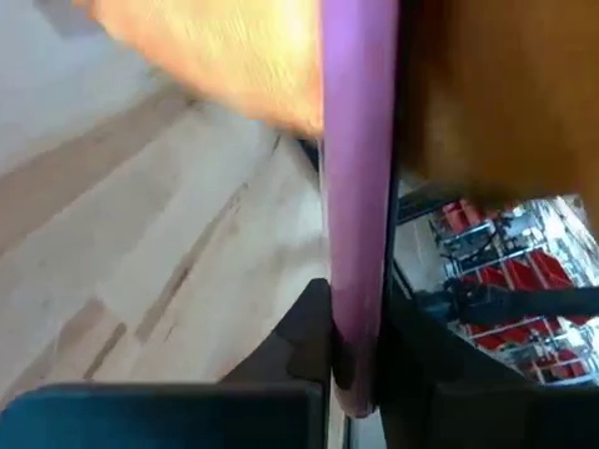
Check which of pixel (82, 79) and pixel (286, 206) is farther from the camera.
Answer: pixel (286, 206)
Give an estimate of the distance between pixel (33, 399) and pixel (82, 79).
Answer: approximately 31.2 cm
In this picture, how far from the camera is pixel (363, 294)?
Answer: approximately 7.6 cm
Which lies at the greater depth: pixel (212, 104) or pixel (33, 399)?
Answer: pixel (212, 104)
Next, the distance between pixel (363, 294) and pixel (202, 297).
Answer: approximately 24.8 cm
